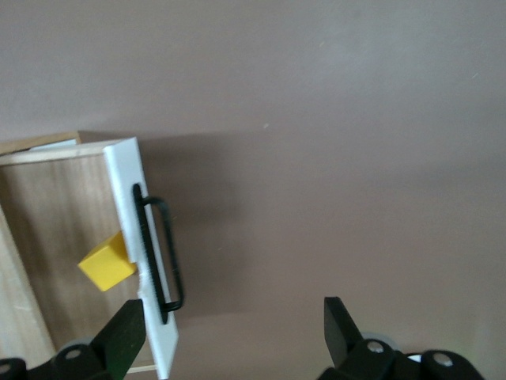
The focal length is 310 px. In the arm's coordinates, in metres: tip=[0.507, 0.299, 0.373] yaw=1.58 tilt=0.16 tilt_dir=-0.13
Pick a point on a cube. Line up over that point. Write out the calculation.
Cube: pixel (107, 262)
Where the gripper would land: (251, 165)
Offset right in the image ≈ -0.182 m
Offset up in the image ≈ -0.090 m
Image right, in the arm's axes = (cos(yaw), sin(yaw)) = (cos(1.58), sin(1.58)) = (-0.009, 1.000)
Image up, in the arm's axes = (-sin(yaw), cos(yaw)) = (-1.000, -0.009)
Move = offset right × image right + offset up × image up = -0.182 × (-0.009, 1.000) + (-0.090) × (-1.000, -0.009) = (0.092, -0.181) m
Goal = tip + move = (0.507, 0.299) + (0.092, -0.181) = (0.599, 0.118) m
Length of the move = √(0.092² + (-0.181)²) = 0.203 m
Lined up before moving (within 0.02 m)? 0.203 ≥ 0.02, so no
